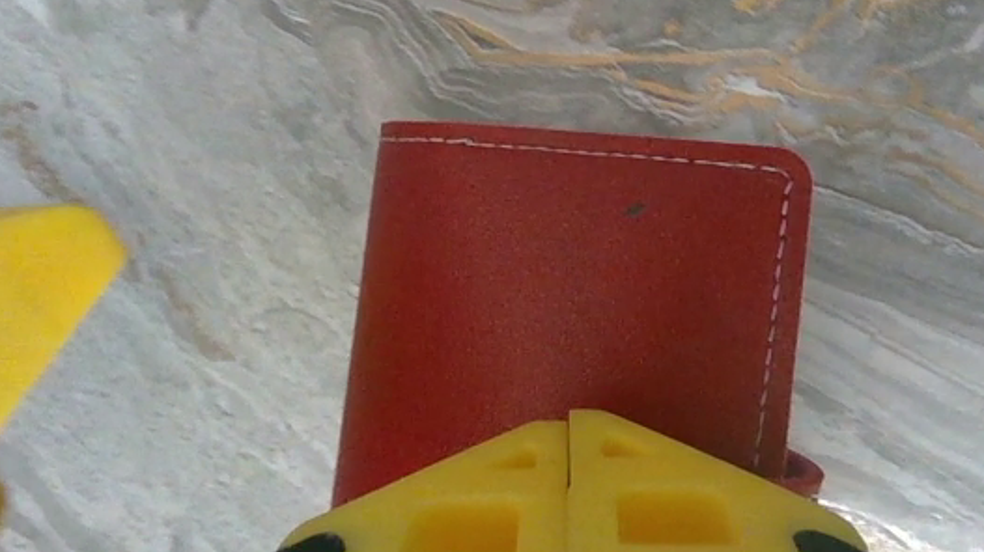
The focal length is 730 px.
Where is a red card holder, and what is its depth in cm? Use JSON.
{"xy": [553, 271], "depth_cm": 10.5}
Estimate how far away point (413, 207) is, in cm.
11.6
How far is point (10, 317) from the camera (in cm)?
14.5
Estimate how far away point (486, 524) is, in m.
0.07
